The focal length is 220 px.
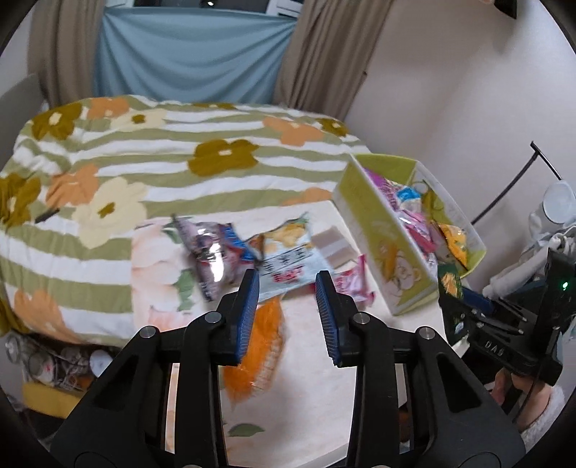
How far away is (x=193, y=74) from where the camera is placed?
1.05 metres

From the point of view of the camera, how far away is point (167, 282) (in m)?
0.29

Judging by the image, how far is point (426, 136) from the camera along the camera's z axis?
1.02 metres

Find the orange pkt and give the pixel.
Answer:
(258,356)

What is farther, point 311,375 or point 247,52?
point 247,52

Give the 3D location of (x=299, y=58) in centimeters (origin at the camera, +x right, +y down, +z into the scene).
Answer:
(6.9, -103.7, 113.5)

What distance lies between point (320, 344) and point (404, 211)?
29.3cm

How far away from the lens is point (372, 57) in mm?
1207

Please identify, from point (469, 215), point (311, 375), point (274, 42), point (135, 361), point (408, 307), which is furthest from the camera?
point (274, 42)

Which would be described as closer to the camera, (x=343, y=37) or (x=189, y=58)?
(x=189, y=58)

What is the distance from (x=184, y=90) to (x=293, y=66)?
0.71m

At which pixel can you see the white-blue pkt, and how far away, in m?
(288, 259), 0.304 m

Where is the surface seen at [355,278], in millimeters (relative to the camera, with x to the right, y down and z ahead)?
(107, 91, 339)

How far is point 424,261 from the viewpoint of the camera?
0.29 meters

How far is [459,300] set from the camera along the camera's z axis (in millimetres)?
194

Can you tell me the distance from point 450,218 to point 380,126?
3.490 feet

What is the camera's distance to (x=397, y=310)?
34.8cm

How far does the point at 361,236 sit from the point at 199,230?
0.31m

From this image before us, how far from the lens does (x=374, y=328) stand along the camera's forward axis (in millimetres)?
68
